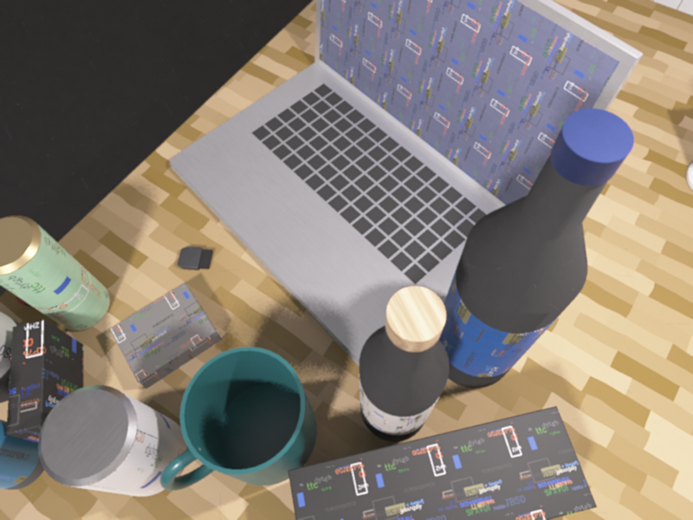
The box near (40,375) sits 42.3 centimetres from the camera.
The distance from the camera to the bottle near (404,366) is 29.9 centimetres.
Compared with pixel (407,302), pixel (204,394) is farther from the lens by 14.2 centimetres.
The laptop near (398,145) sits 59.2 centimetres from the camera.
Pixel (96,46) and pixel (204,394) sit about 159.2 centimetres from each other.
